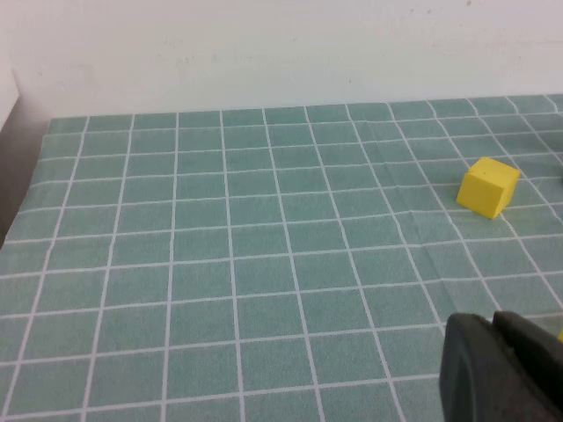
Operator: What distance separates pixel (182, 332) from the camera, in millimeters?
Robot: 375 millimeters.
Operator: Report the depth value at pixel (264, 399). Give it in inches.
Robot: 13.2 inches.
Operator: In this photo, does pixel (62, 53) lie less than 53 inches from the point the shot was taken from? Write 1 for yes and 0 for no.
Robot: 1
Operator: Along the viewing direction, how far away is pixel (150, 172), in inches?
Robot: 20.5 inches.
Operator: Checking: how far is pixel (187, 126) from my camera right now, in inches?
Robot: 23.1 inches.
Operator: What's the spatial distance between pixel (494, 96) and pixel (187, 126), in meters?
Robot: 0.369 meters.
